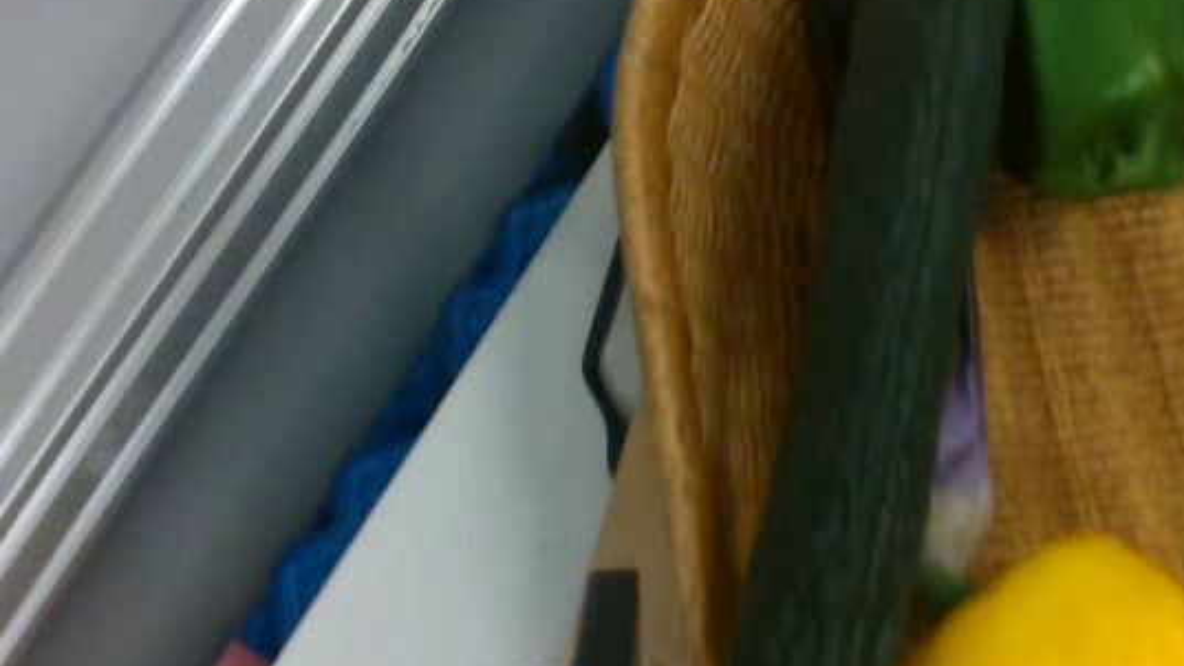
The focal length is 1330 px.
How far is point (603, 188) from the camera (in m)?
0.43
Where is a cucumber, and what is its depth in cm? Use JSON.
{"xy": [821, 627], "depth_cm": 26.3}
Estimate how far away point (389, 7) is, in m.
0.58
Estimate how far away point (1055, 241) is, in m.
0.39
